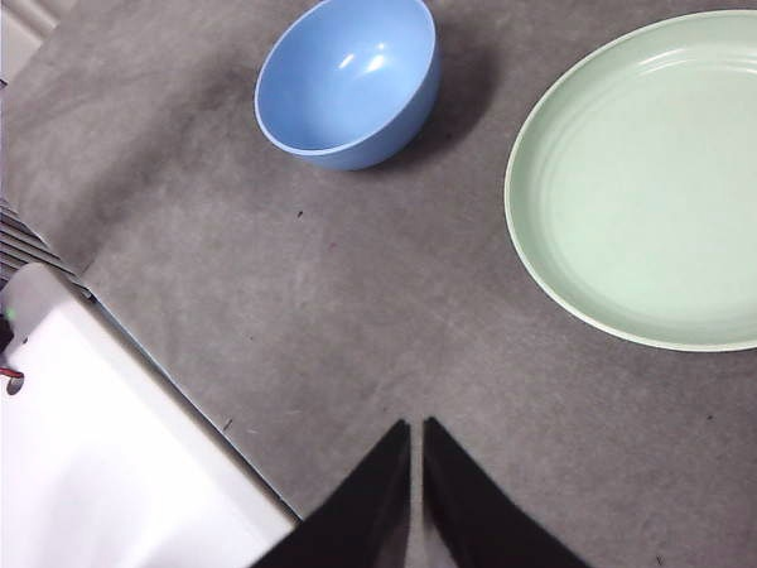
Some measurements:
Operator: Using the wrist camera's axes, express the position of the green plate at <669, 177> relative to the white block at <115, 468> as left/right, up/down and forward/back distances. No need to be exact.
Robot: 36 centimetres to the right / 19 centimetres up / 8 centimetres back
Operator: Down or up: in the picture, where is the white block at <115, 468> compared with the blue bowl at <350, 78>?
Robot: Down
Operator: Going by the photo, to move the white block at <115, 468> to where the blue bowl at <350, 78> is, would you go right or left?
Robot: Right
